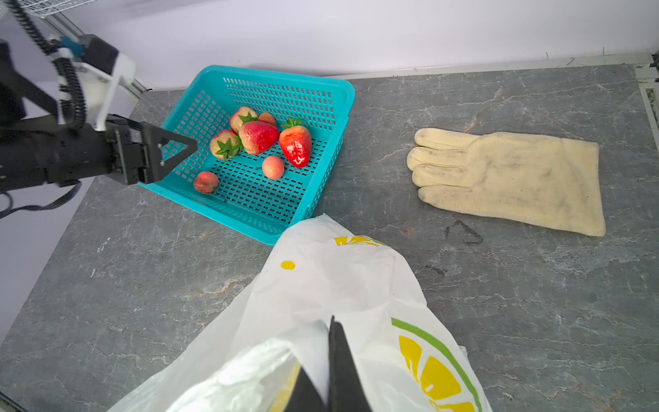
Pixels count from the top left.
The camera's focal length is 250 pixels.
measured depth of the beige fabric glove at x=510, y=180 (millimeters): 360
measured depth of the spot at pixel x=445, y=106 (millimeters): 438
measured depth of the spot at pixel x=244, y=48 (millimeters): 540
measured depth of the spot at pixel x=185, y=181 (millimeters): 503
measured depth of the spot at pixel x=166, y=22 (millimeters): 524
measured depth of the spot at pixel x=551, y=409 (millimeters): 277
